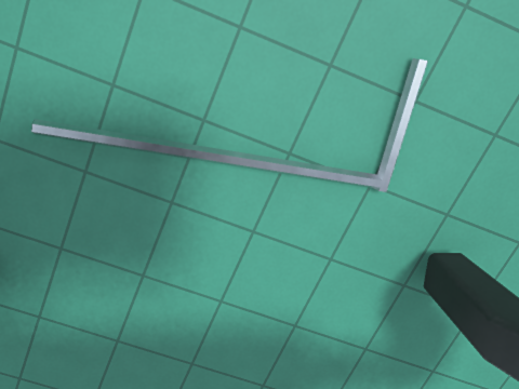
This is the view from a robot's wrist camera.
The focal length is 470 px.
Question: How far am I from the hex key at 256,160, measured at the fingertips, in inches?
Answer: Looks like 1.1 in.

